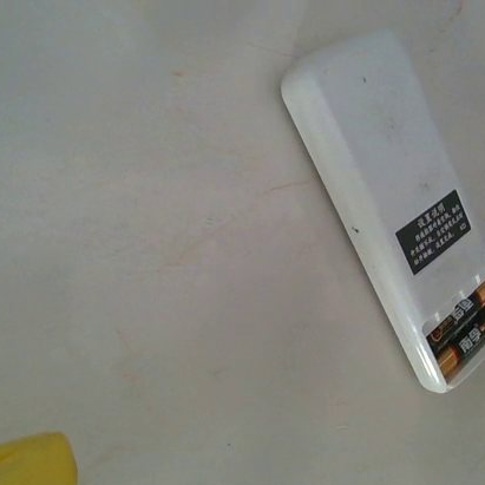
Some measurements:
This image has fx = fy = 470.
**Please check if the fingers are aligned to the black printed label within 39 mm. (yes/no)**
No.

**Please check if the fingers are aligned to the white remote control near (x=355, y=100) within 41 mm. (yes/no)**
No.

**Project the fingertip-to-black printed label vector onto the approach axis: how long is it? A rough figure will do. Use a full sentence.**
Projected onto the approach axis, the distance from the fingertips to the black printed label comes to 95 mm.

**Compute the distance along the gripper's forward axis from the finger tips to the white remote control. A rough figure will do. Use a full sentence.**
Projected onto the approach axis, the distance from the fingertips to the white remote control comes to 94 mm.

